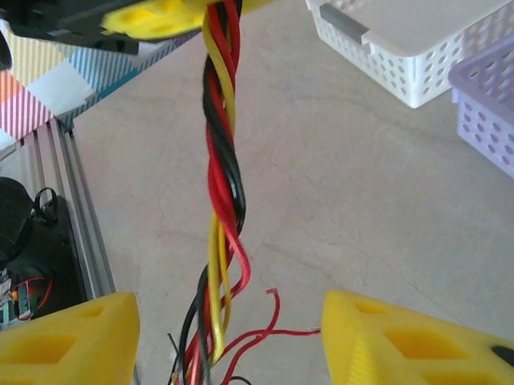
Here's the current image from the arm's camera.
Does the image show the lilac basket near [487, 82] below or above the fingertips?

above

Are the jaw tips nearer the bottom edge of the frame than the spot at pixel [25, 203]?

yes

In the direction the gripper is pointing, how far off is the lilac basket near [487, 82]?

0.252 metres

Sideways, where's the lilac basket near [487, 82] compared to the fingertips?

right 0.228 metres

